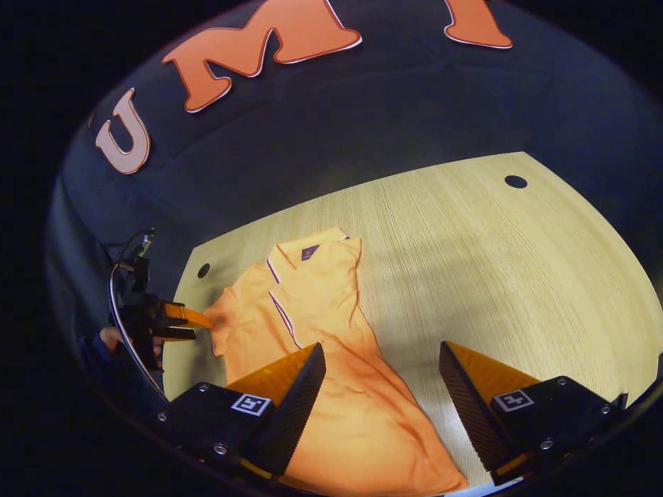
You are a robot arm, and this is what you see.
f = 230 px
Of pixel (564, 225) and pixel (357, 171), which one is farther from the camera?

pixel (357, 171)

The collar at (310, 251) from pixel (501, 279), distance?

approx. 33.5 cm

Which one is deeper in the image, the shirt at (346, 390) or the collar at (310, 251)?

the collar

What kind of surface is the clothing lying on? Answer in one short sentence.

It is lying on a light wood-grain table.

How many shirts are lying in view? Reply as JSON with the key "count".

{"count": 1}

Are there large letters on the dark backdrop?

Yes, there are.

